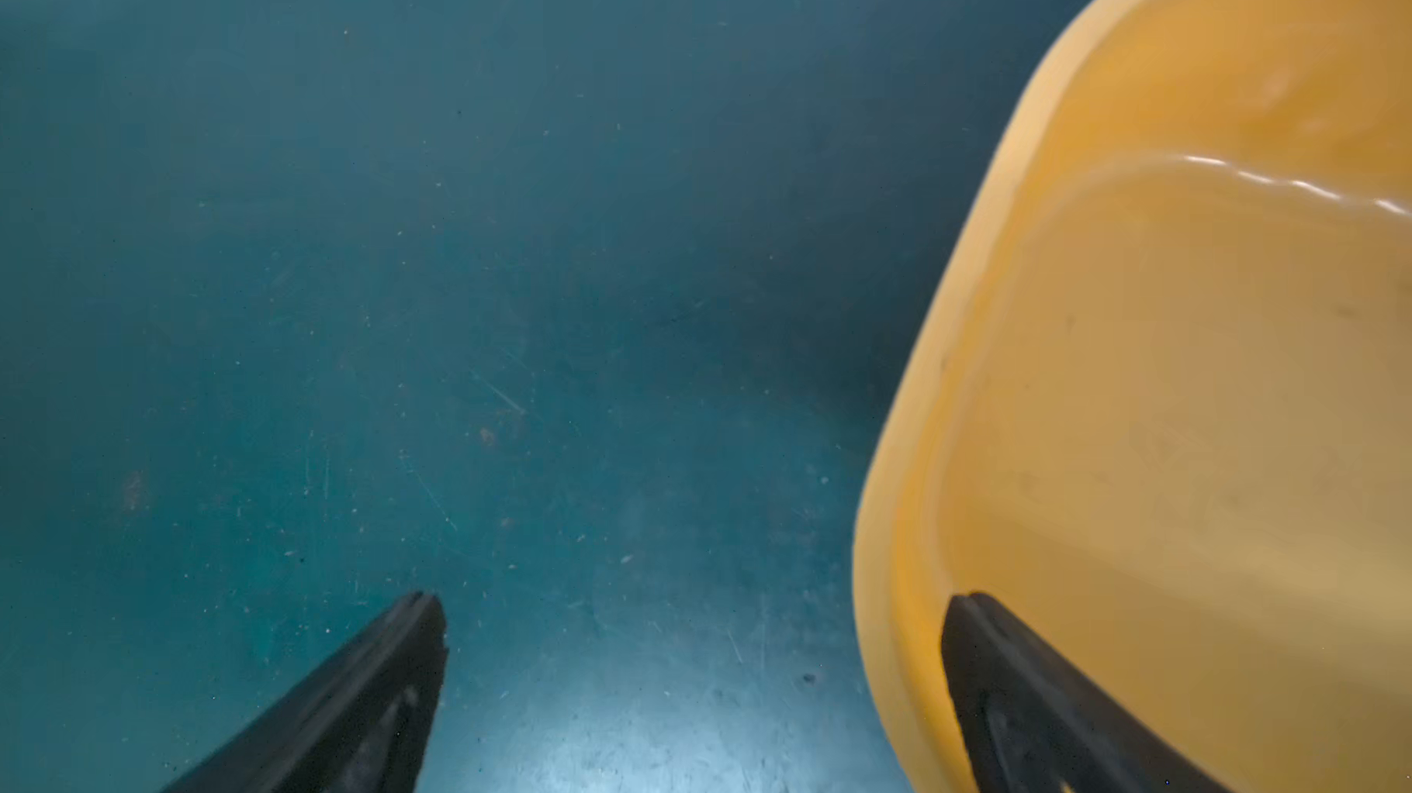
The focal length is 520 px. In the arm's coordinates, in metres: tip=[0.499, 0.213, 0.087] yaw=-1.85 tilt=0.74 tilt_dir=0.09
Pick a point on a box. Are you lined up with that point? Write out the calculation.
Box: pixel (1171, 360)
Where the gripper would land if lowered straight down: (755, 559)
Error right in the image ≈ 0.111 m
Error up in the image ≈ 0.053 m
Image right, in the arm's axes = (cos(yaw), sin(yaw)) = (cos(-1.85), sin(-1.85)) = (-0.276, -0.961)
Image up, in the arm's axes = (-sin(yaw), cos(yaw)) = (0.961, -0.276)
Move = error right × image right + error up × image up = 0.111 × (-0.276, -0.961) + 0.053 × (0.961, -0.276) = (0.020, -0.121) m
New position = tip + move = (0.499, 0.213) + (0.020, -0.121) = (0.519, 0.092) m
Length of the move = √(0.020² + (-0.121)²) = 0.123 m
Lined up (within 0.02 m)? 0.123 ≥ 0.02, so no
